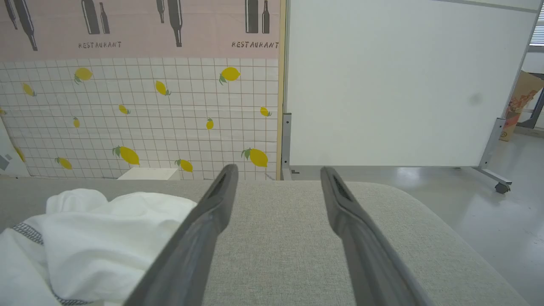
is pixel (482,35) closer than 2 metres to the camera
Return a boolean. True
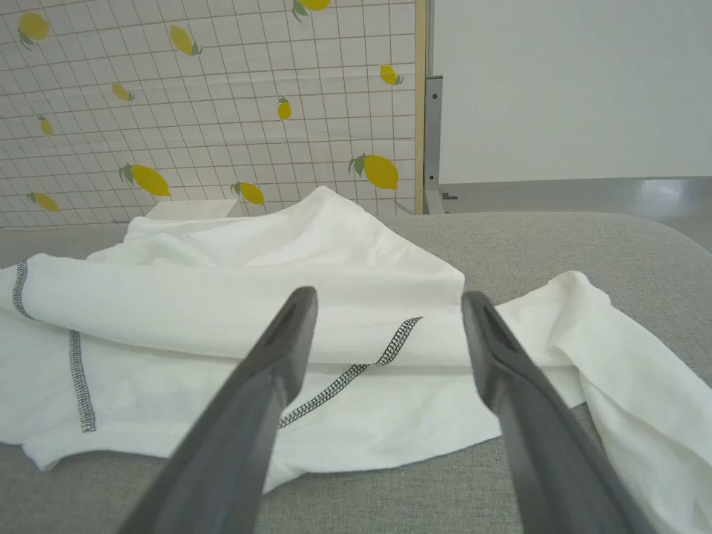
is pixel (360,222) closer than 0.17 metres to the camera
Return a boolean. False
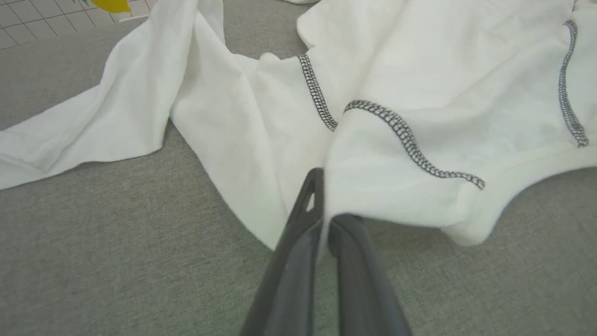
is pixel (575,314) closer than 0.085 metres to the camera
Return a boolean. False
